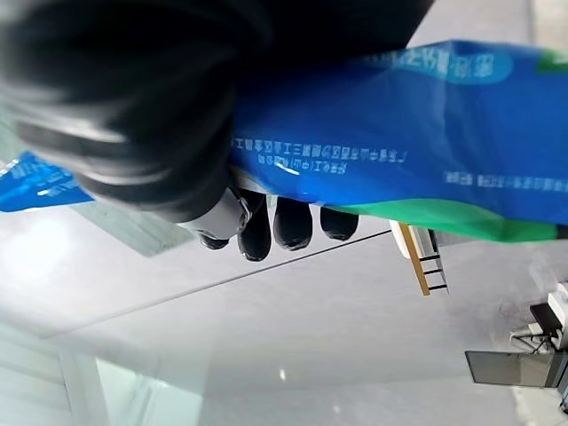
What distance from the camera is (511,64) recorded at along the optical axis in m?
0.067

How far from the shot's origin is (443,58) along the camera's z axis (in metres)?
0.072

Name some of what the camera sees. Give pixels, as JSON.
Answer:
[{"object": "toothpaste tube", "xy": [417, 169]}]

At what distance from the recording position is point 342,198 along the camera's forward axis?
0.093 meters

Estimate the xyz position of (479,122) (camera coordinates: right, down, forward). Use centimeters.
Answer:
(5.3, -2.7, 7.2)

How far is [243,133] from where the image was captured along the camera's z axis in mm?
94

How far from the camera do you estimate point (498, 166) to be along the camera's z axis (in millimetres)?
72

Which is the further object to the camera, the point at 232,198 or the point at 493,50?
the point at 232,198

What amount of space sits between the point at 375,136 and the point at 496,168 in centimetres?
3.1

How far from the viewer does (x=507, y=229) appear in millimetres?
75

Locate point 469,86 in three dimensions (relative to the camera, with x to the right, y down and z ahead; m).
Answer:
(0.050, -0.035, 0.071)

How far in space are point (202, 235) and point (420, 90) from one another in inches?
3.71

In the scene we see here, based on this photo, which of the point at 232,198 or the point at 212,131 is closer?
the point at 212,131

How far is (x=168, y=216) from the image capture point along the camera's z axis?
8.8 cm

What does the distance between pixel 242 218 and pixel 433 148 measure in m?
0.070

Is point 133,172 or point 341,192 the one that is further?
point 341,192

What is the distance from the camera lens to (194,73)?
0.061 meters
